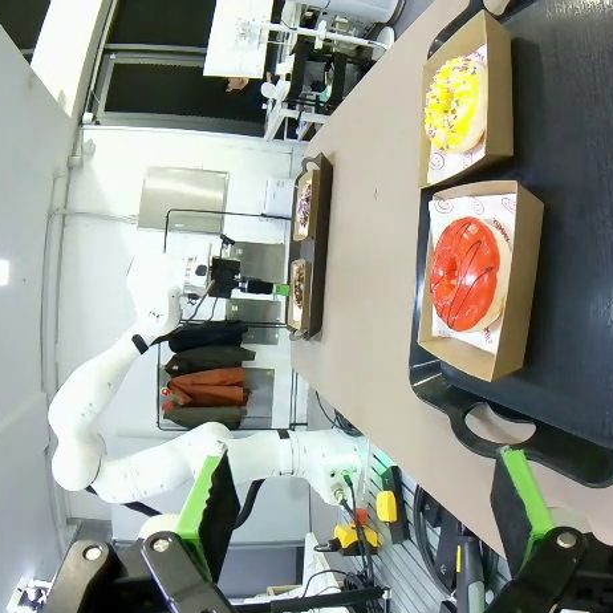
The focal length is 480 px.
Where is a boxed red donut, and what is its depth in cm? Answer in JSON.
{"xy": [486, 224], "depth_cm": 35.6}
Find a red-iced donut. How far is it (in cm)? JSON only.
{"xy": [471, 259], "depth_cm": 36.8}
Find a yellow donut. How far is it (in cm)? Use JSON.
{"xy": [455, 100], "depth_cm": 39.2}
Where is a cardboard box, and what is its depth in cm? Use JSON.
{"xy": [479, 364], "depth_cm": 36.2}
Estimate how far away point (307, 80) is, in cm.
297.6
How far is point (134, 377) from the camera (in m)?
4.24
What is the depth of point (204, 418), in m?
4.27
